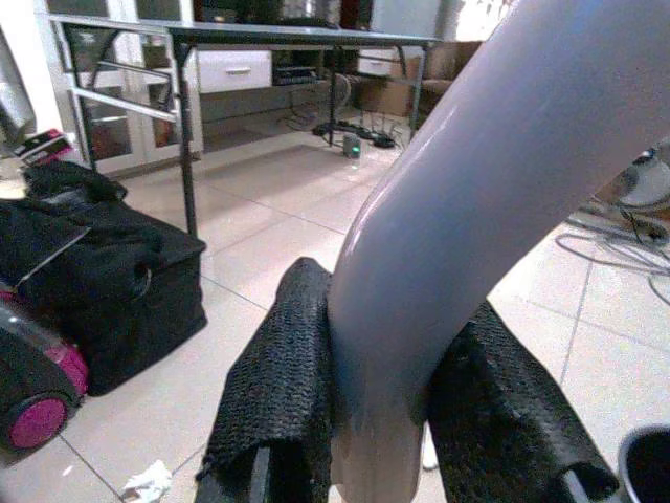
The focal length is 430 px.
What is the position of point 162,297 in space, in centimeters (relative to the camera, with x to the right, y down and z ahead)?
(-34.8, 9.6, 85.8)

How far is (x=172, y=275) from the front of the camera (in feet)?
2.839

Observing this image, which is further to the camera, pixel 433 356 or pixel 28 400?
pixel 28 400

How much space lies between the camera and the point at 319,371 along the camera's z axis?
60 millimetres

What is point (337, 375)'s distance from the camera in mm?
71

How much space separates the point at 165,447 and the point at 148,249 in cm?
35.6

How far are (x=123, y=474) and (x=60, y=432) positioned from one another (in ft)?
0.518

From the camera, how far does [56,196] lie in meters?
1.052

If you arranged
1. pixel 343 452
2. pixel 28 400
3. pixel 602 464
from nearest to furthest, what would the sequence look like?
pixel 602 464, pixel 343 452, pixel 28 400

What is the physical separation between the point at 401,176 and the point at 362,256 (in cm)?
1.3

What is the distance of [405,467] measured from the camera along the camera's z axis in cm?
8.7

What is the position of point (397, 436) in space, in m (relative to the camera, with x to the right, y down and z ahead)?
(0.011, 0.034, 0.077)

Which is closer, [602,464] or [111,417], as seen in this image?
[602,464]

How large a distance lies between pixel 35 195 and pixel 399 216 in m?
1.296

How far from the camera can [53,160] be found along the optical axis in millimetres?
1134

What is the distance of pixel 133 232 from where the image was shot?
2.857 feet

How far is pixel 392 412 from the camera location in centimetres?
7.2

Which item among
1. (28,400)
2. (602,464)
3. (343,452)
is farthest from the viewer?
(28,400)

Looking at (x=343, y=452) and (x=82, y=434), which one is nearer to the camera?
(x=343, y=452)

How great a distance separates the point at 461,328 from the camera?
0.214ft

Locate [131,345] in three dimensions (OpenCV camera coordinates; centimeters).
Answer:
(-40.1, 18.8, 83.5)

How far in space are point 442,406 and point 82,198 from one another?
4.024 feet
